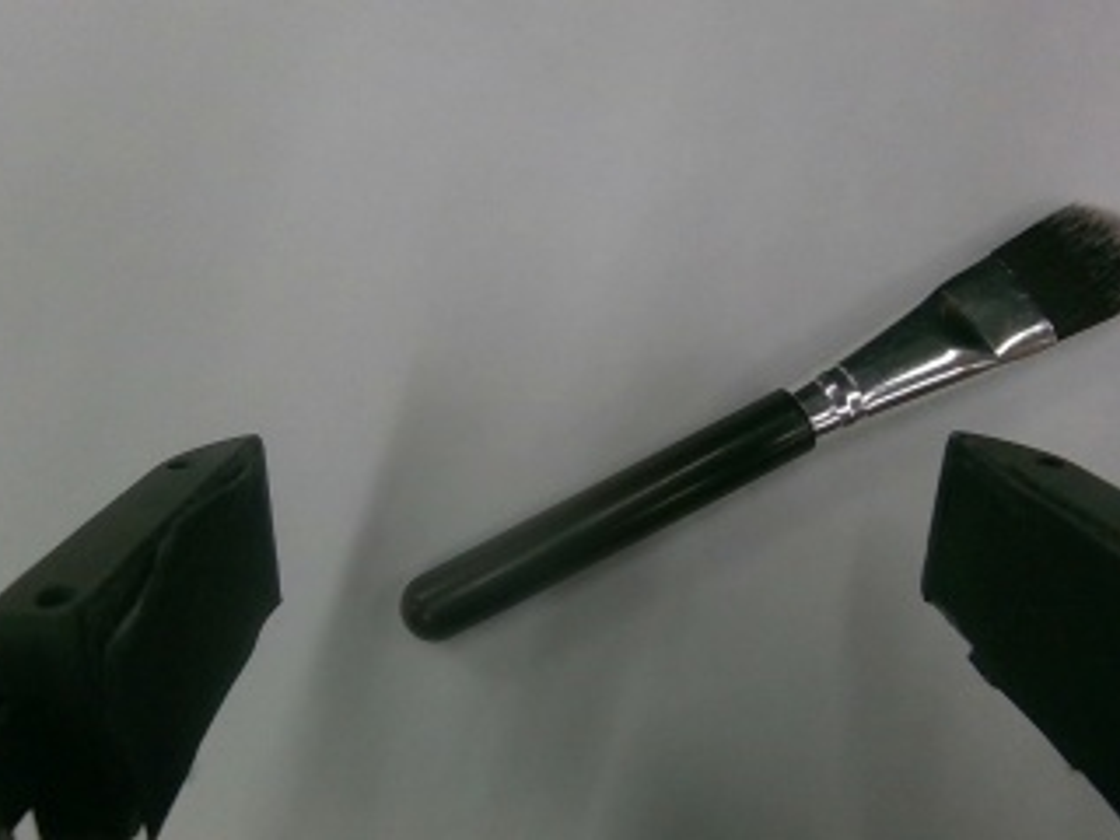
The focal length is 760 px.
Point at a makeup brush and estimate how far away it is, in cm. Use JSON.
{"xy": [1065, 274], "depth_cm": 12.8}
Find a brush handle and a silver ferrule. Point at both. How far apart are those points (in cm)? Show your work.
Brush handle: pixel (761, 435), depth ≈ 12.5 cm
Silver ferrule: pixel (978, 323), depth ≈ 12.7 cm
Difference in the image plane ≈ 4.2 cm
Depth difference = 12.7 - 12.5 = 0.2 cm
Total distance = sqrt(difference in the image plane^2 + depth difference^2) = sqrt(4.2^2 + 0.2^2) = 4.2 cm
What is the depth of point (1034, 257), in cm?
12.9
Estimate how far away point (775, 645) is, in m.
0.13
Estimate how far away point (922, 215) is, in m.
0.14
